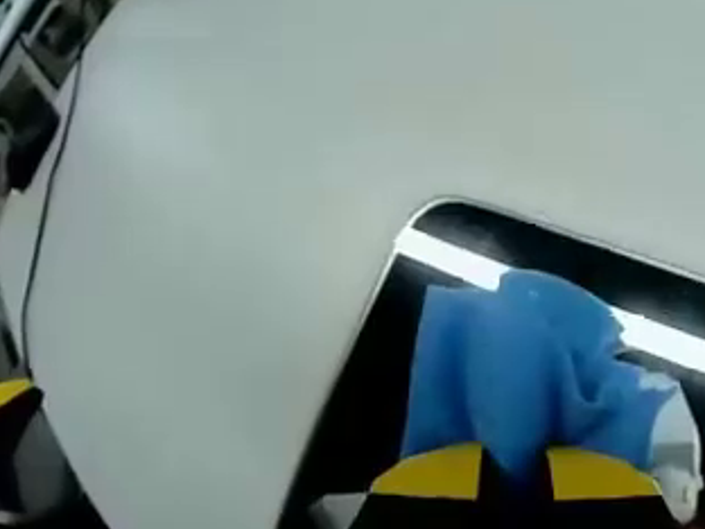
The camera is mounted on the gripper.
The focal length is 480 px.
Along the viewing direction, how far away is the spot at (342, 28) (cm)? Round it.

23 cm

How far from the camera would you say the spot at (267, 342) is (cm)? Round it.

19 cm

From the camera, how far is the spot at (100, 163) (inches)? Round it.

13 in

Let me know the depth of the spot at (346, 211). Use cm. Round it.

19 cm

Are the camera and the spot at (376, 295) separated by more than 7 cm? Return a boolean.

true

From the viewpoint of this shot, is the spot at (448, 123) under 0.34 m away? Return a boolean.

true

